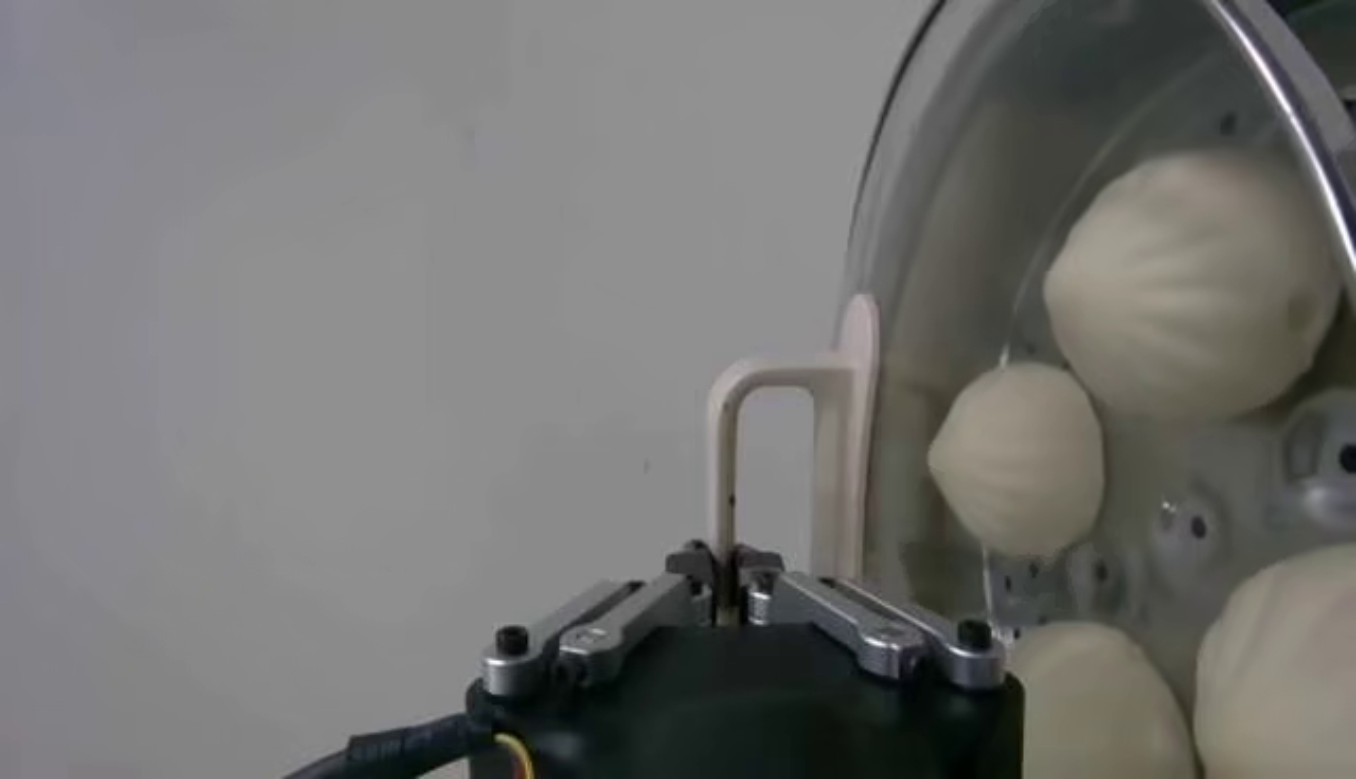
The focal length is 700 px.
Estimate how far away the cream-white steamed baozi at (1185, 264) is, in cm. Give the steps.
True size ~ 7.3 cm
Edges: (1157, 158), (1226, 416)
Apparent size = sqrt((1226 - 1157)**2 + (416 - 158)**2) = 267 px
Distance from the camera = focal length * true size / apparent size = 700 * 7.3 / 267 = 19.1 cm
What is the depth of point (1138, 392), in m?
0.198
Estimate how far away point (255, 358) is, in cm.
51.7
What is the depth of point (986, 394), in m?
0.278
